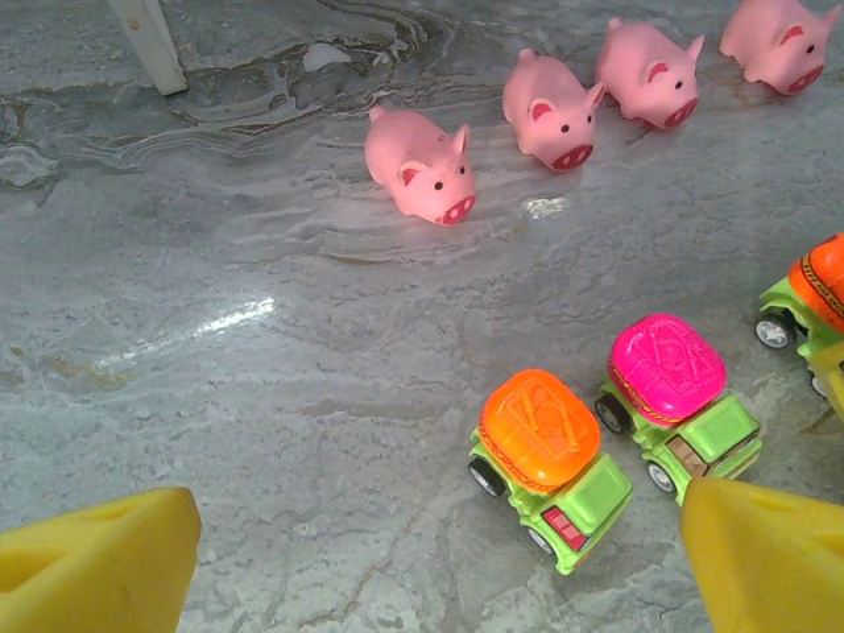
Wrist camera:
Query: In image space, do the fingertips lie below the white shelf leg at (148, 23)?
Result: Yes.
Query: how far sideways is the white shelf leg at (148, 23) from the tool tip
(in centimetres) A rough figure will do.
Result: Probably 11 cm to the left.
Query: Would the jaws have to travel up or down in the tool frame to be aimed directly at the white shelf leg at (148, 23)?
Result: Go up.
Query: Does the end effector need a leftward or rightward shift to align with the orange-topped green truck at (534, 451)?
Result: The answer is right.
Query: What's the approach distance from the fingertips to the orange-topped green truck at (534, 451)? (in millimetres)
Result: Still 33 mm.
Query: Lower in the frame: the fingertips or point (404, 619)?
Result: In the frame, point (404, 619) appears lower than the fingertips.
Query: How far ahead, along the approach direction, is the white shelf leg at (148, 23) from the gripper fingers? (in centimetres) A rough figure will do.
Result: Around 16 cm forward.
